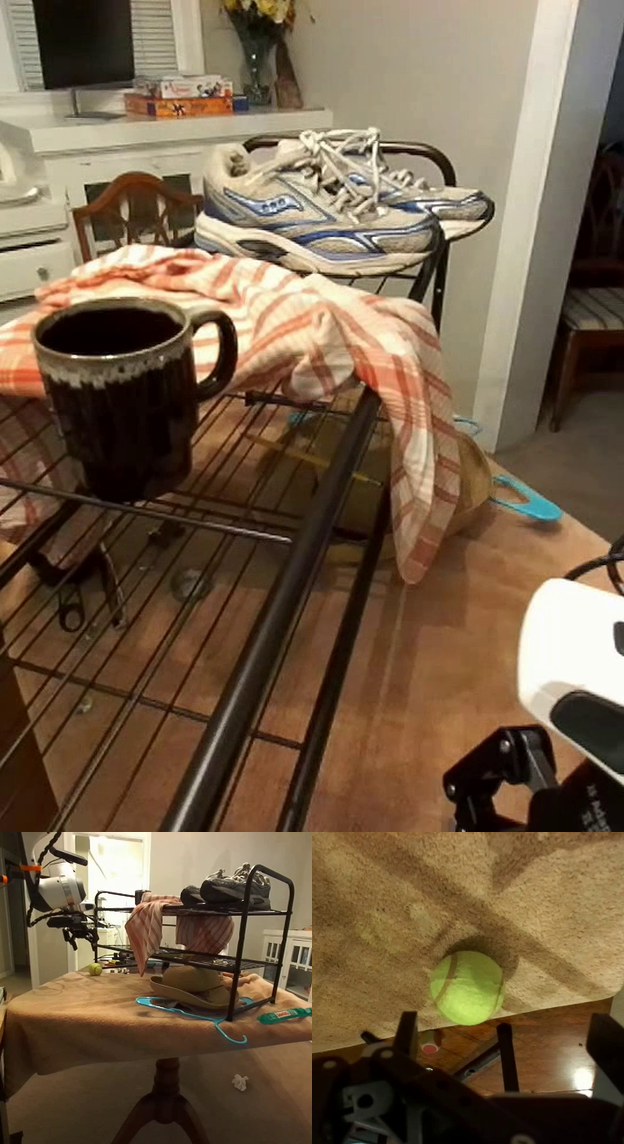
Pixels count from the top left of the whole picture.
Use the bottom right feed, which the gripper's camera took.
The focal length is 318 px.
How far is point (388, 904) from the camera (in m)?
0.251
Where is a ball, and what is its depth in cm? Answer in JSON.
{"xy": [467, 988], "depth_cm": 24.2}
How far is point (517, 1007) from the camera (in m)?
0.326
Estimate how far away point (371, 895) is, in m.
0.247
